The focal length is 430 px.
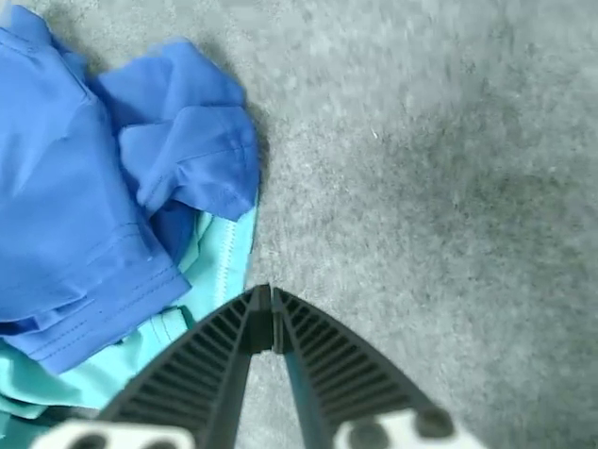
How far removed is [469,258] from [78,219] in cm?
14.7

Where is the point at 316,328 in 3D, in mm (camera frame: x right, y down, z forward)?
(4, 26, 108)

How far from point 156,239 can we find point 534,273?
14.6 centimetres

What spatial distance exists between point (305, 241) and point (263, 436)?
96 mm

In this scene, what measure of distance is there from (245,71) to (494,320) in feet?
0.478

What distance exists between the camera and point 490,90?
172 mm

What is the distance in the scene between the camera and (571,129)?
17.0 centimetres

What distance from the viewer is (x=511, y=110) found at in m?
0.171

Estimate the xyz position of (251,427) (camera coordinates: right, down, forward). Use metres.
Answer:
(-0.022, 0.096, 0.203)

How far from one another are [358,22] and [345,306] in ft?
0.388

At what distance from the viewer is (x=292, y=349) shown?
0.337ft

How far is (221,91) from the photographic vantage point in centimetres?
17.2

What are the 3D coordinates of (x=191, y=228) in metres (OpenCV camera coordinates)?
(-0.043, 0.002, 0.171)

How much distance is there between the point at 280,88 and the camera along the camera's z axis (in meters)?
0.182

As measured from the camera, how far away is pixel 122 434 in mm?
71

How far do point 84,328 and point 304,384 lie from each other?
0.094m

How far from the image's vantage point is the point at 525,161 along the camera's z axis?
17.1 cm

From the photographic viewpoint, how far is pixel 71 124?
0.499 feet
